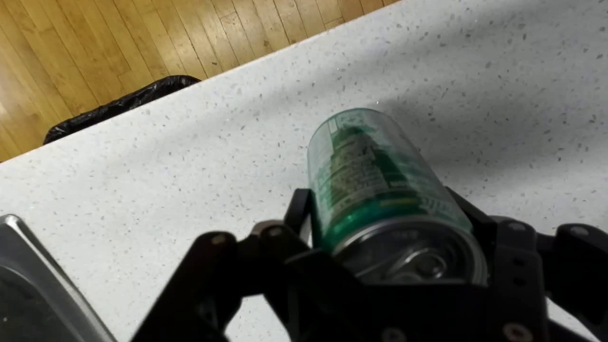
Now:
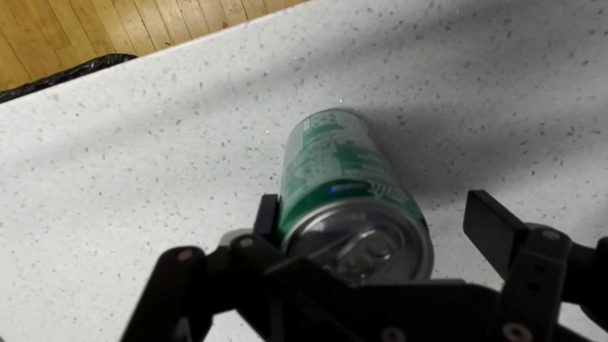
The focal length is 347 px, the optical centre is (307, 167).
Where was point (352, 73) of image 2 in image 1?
[386, 78]
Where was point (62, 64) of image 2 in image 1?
[124, 88]
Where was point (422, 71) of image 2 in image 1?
[448, 73]
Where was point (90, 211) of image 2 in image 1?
[171, 204]
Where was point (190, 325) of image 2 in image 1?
on the gripper
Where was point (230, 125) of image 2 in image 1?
[284, 128]
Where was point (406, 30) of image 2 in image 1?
[431, 39]
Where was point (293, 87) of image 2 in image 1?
[336, 93]
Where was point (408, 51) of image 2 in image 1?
[434, 57]
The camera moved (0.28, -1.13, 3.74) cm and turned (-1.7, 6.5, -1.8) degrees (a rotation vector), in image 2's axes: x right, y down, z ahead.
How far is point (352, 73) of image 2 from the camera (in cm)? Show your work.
Match in image 1: (386, 78)
Lens distortion: small
Corrected for the turn = (386, 78) rotated by (1.7, -6.5, 1.8) degrees = (349, 71)
Shift in x = 349 - 352 = -3 px, too small to triangulate
Depth by eye ~ 19.4 cm
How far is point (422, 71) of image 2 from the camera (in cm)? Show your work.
Match in image 1: (448, 73)
Lens distortion: small
Corrected for the turn = (448, 73) rotated by (1.7, -6.5, 1.8) degrees = (408, 69)
Shift in x = 408 - 422 = -14 px
Pixels from centre = 408 - 307 = 101 px
Depth = (focal length * move right - pixels from centre * move ahead) / shift = (347 * 0.28 - 101 * 3.74) / (-14) = (97.16 - 377.74) / (-14) = -280.58 / (-14) = 20.0 cm
